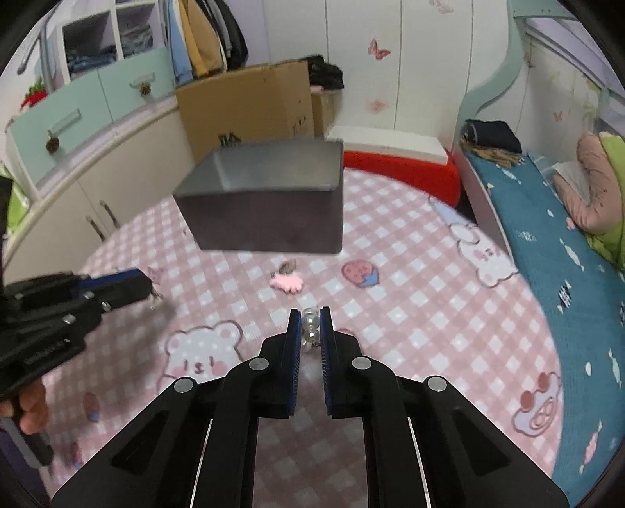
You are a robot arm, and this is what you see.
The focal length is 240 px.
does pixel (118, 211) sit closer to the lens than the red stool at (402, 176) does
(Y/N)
Y
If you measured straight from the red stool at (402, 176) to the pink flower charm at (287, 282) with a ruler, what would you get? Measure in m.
1.136
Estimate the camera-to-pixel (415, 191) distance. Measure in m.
0.266
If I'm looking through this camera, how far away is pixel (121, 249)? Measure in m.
0.249
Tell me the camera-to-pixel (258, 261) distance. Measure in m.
0.214
